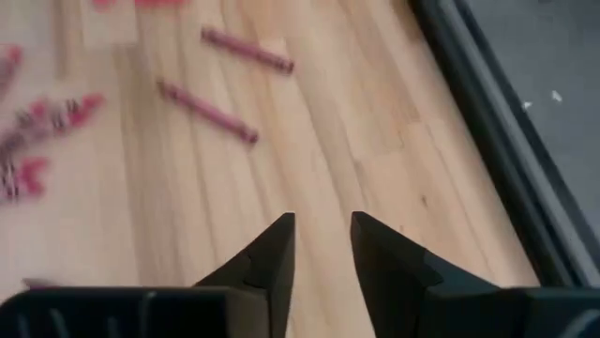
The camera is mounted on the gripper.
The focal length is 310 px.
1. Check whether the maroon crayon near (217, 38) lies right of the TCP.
no
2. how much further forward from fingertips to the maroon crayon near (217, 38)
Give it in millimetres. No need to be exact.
186 mm
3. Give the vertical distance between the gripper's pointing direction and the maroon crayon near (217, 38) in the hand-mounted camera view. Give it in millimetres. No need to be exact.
up 71 mm
